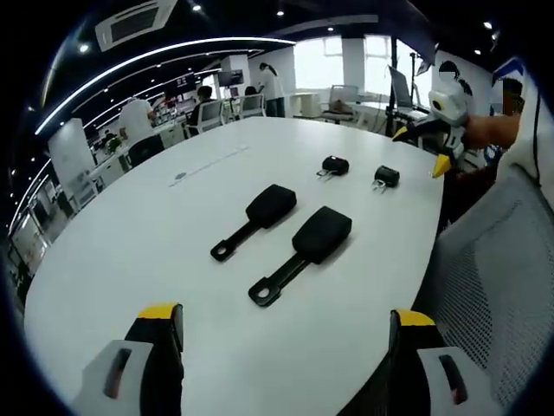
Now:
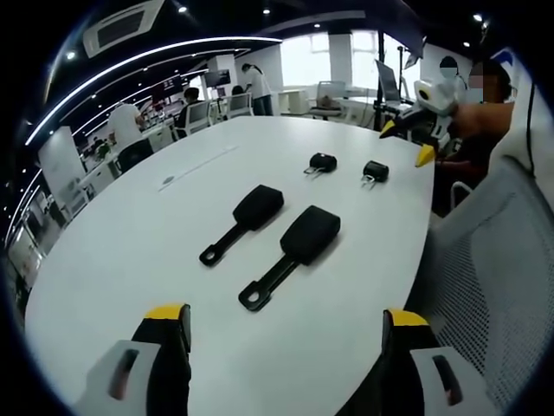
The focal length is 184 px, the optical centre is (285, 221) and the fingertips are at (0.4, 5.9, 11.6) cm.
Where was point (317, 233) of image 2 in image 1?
[329, 233]
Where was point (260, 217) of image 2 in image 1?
[273, 215]
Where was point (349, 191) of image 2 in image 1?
[360, 194]
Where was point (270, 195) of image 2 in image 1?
[283, 195]
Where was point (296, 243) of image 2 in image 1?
[308, 242]
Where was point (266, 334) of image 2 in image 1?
[274, 330]
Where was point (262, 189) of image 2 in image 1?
[275, 188]
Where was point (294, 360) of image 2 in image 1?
[301, 357]
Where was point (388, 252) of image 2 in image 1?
[397, 255]
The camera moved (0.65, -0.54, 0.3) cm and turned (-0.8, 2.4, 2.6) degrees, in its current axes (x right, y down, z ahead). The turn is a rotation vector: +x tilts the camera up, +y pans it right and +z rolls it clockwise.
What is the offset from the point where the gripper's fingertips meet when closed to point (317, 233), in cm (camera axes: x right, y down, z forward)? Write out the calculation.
Match in image 1: (329, 233)
Lens distortion: small
Corrected for the turn = (329, 233) rotated by (0.8, -2.4, -2.6) degrees = (321, 229)
Parallax in x = 321 - 317 = 4 px, too small to triangulate
Depth by eye: about 22.1 cm
Right of the camera: about 4.0 cm
Down from the camera: about 1.4 cm
From the fingertips = (right, down, depth) - fingertips = (4.0, 1.4, 22.1) - (0.4, 5.9, 11.6) = (3.6, -4.5, 10.5) cm
If I closed now, would that point be between the fingertips? no
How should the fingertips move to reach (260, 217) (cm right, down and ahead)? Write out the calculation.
Match in image 1: (273, 215)
Lens distortion: small
Corrected for the turn = (273, 215) rotated by (0.8, -2.4, -2.6) degrees = (265, 213)
Parallax in x = 265 - 260 = 5 px, too small to triangulate
Depth by eye: about 26.7 cm
Right of the camera = (x - centre x) * depth / focal length = (260 - 285) * 26.7 / 184 = -3.6 cm
Down from the camera = (y - centre y) * depth / focal length = (217 - 221) * 26.7 / 184 = -0.6 cm
From the fingertips = (right, down, depth) - fingertips = (-3.6, -0.6, 26.7) - (0.4, 5.9, 11.6) = (-4.0, -6.5, 15.1) cm
If I closed now, would that point be between the fingertips? no
